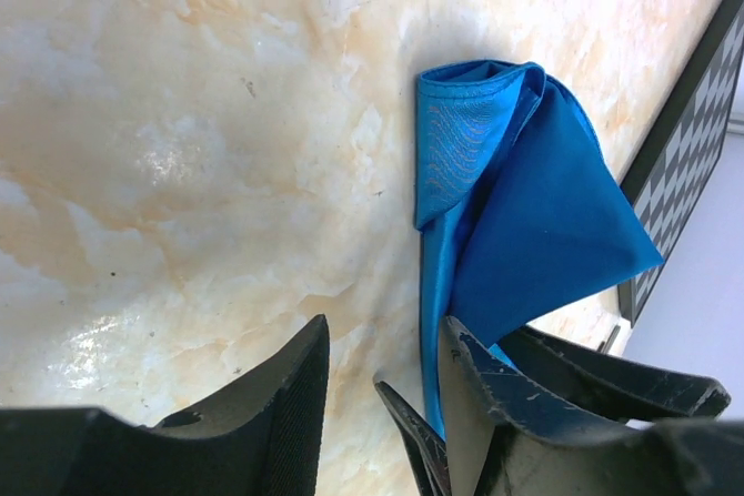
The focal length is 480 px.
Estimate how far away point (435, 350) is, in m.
0.270
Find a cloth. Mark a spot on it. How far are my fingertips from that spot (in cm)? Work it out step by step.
Where the fingertips would meet: at (384, 328), depth ≈ 14.9 cm
Cloth: at (534, 238), depth ≈ 23.3 cm
Ahead = object depth - fingertip depth = 23.3 - 14.9 = 8.4 cm
Right of the fingertips ≈ 7.3 cm
Down from the fingertips ≈ -3.3 cm
Straight-line distance = √(ahead² + right² + down²) = √(8.4² + 7.3² + (-3.3)²) = 11.6 cm
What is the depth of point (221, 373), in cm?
17.2
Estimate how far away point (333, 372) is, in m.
0.222
